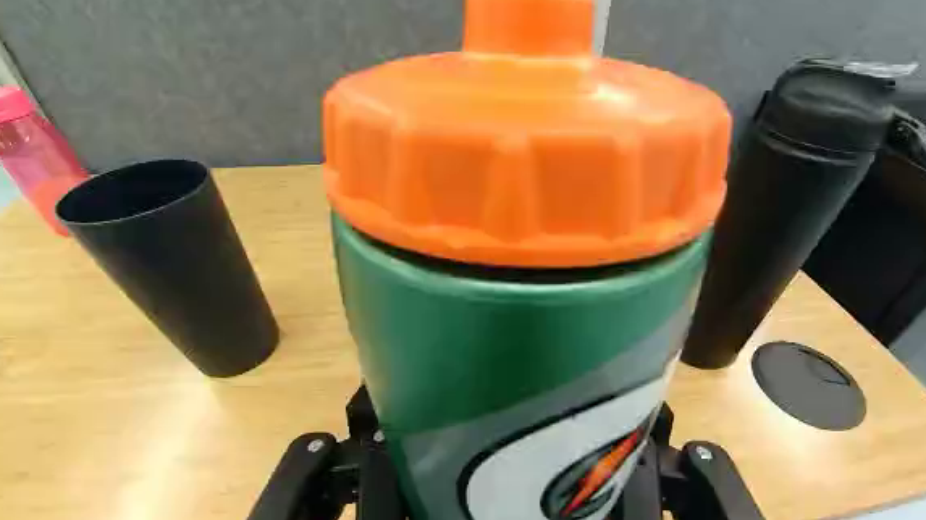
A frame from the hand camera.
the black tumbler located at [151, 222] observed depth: 22.6 centimeters
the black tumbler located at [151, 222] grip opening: 8.2 centimeters
